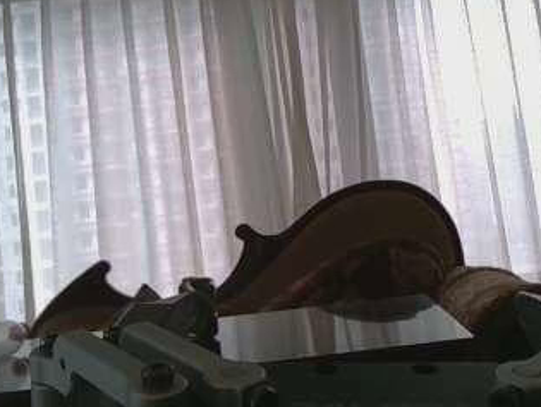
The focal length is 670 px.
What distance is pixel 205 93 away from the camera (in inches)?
124.64

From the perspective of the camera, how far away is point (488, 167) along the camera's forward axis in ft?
10.070

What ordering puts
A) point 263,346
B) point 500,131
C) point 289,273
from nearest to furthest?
point 263,346 → point 289,273 → point 500,131

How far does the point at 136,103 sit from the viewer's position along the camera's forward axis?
10.445 feet

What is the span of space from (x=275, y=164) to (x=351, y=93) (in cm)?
49.1

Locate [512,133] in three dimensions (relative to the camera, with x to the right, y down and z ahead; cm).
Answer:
(114.6, -33.2, 307.2)

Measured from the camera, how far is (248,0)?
10.358 ft

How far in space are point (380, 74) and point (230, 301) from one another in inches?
52.42

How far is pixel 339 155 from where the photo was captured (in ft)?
10.322

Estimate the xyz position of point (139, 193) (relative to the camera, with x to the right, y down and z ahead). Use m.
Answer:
(-0.598, -0.053, 3.182)

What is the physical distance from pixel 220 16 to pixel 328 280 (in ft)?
4.983

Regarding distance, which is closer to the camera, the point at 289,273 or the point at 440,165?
the point at 289,273

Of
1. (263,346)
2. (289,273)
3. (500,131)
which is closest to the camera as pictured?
(263,346)

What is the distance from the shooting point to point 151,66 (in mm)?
3179

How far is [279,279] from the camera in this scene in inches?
97.29

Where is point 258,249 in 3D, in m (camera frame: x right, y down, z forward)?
(-0.039, 0.171, 2.558)

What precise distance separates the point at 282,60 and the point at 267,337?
2220mm

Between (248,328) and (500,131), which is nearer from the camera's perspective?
(248,328)

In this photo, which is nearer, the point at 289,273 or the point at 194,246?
the point at 289,273

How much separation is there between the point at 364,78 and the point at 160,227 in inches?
46.71

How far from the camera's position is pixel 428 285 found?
219.5cm

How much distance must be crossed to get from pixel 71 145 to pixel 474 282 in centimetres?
202.6

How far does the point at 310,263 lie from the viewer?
7.978 feet
